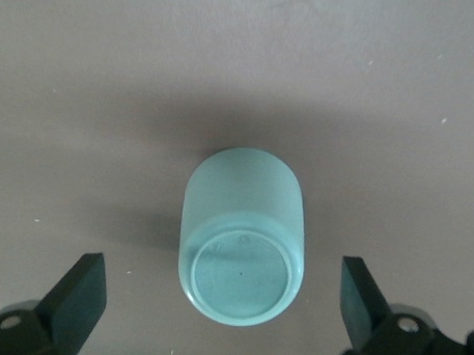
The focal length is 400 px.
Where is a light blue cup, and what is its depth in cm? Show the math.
Pixel: (243, 214)
Endpoints: (180, 236), (303, 236)
Size in pixels = 303 - 180 = 123 px
Actual size: about 5.7 cm
Depth = focal length * actual size / size in pixels = 400 * 5.7 / 123 = 18.5 cm
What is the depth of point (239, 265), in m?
0.175
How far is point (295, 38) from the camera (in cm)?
24.1
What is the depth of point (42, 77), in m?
0.248
